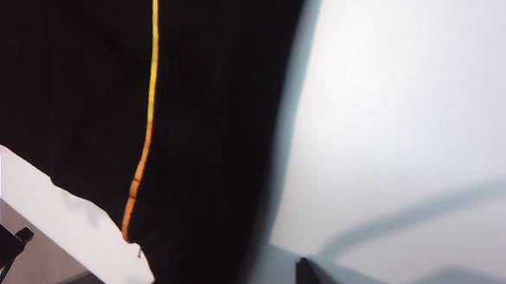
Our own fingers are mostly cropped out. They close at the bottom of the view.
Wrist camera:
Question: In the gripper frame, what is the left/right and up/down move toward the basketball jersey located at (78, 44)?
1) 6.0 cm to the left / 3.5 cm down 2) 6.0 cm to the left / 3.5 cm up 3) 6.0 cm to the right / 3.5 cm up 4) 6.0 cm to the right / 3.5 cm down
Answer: 2) 6.0 cm to the left / 3.5 cm up

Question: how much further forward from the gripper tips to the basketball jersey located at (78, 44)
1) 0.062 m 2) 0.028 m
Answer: 1) 0.062 m

